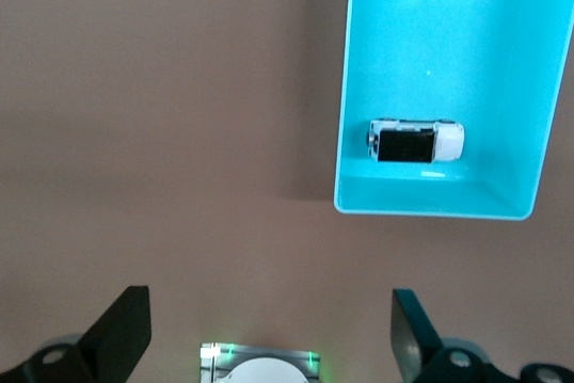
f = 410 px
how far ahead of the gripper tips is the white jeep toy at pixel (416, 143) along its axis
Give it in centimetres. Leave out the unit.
35.6
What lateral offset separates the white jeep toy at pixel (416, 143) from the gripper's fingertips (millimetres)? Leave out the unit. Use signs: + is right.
158
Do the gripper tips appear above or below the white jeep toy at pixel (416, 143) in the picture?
below
